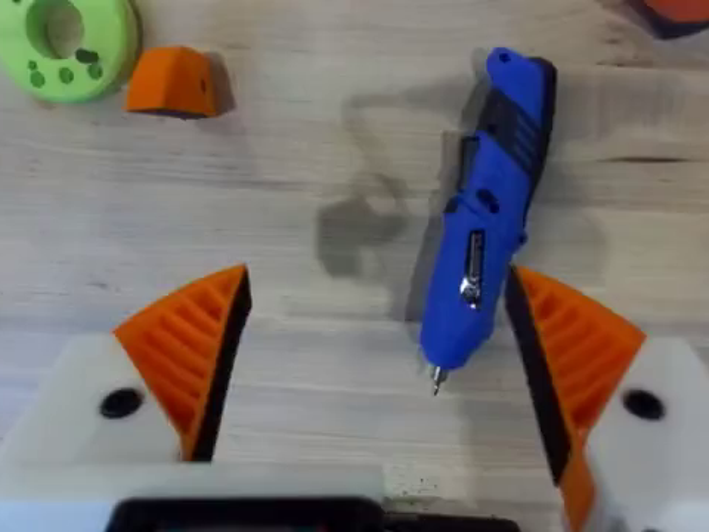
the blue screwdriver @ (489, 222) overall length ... 20.0 centimeters
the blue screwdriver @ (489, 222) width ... 5.3 centimeters
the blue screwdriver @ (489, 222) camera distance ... 33.0 centimeters
